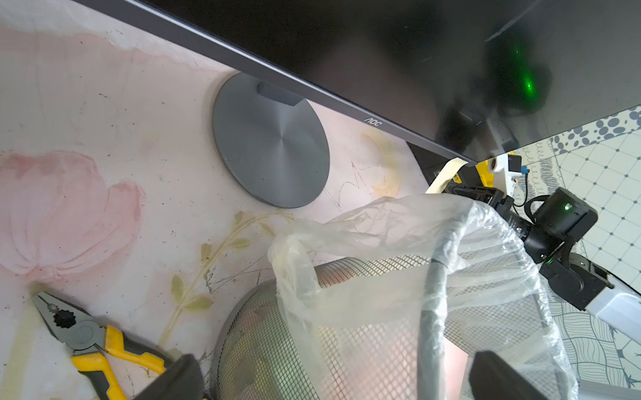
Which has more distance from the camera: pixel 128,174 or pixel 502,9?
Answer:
pixel 128,174
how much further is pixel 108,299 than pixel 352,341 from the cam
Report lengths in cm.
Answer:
about 12 cm
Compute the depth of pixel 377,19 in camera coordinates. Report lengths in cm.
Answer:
about 17 cm
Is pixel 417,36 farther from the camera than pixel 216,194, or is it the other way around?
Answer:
pixel 216,194
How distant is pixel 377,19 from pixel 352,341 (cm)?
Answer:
about 17 cm
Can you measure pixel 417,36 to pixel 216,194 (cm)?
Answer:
about 27 cm
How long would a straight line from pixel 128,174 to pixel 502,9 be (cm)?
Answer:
about 35 cm
